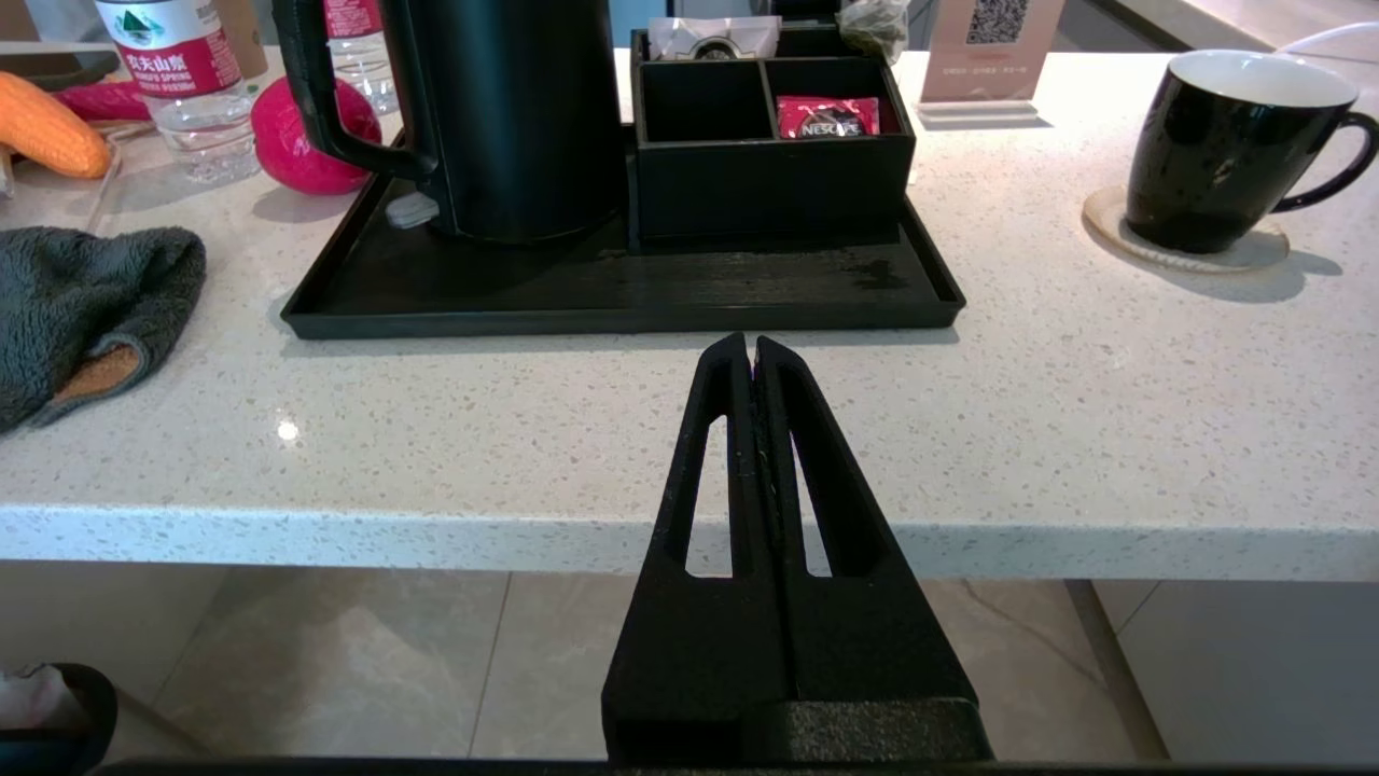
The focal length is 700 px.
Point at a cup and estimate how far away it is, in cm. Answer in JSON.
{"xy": [1222, 151], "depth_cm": 38.2}
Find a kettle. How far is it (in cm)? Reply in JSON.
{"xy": [507, 109], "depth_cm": 38.0}
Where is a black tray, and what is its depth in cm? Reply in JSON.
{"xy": [604, 296], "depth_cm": 38.9}
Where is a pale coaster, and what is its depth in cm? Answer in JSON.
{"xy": [1258, 254], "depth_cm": 40.9}
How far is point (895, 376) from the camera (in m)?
0.346
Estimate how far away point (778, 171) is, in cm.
41.2
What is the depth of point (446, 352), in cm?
36.6
